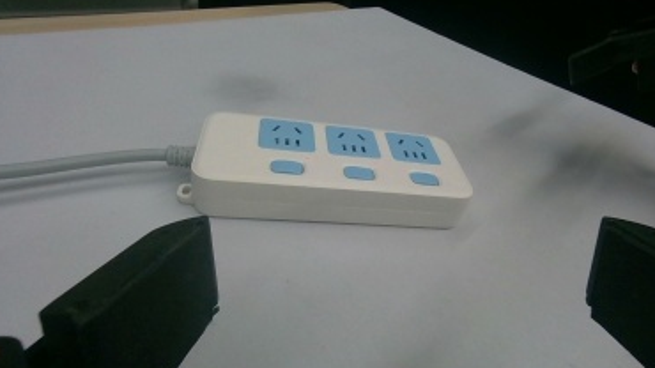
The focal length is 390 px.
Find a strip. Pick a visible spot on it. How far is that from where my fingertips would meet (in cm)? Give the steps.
Where the fingertips would meet: at (399, 229), depth ≈ 11.4 cm
Strip: at (333, 170), depth ≈ 22.4 cm
Forward = object depth - fingertip depth = 22.4 - 11.4 = 11.0 cm
Right of the fingertips ≈ -2.9 cm
Down from the fingertips ≈ -2.7 cm
Distance = √(forward² + right² + down²) = √(11.0² + (-2.9)² + (-2.7)²) = 11.7 cm
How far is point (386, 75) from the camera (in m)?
0.425
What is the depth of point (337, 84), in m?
0.384
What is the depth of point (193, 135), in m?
0.269
